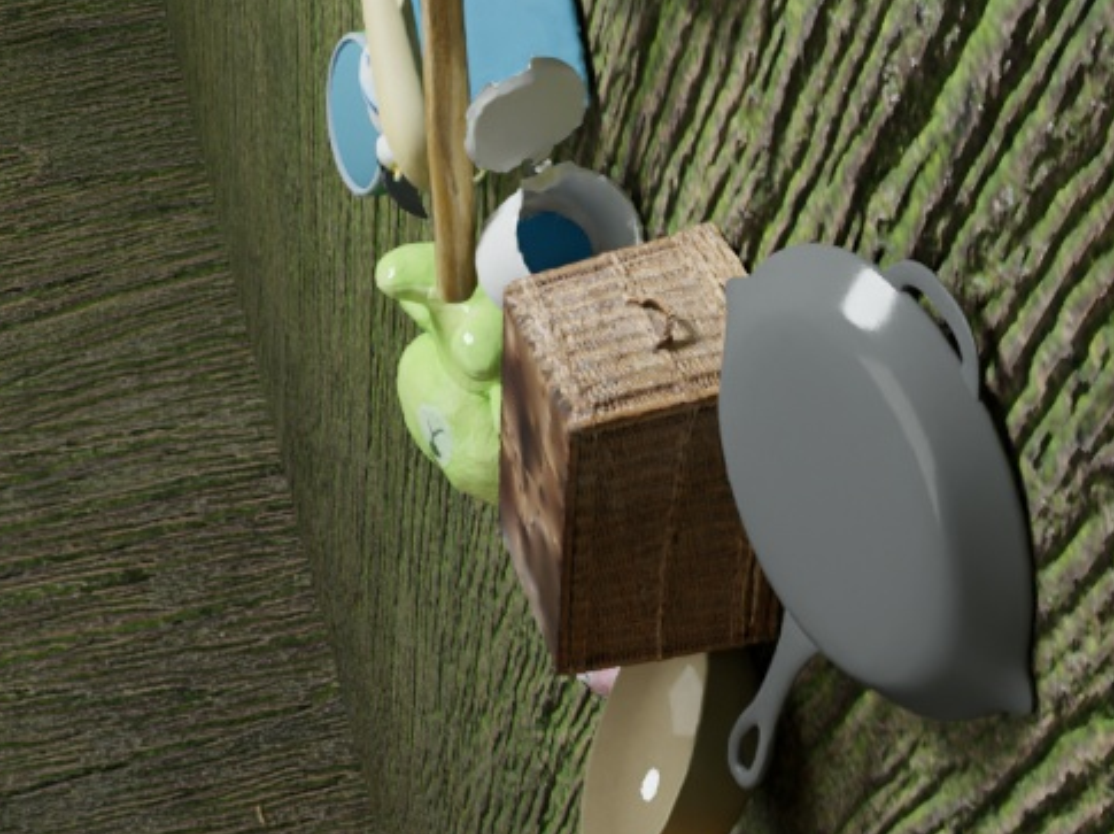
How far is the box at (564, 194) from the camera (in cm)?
114.1
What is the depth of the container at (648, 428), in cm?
100.9
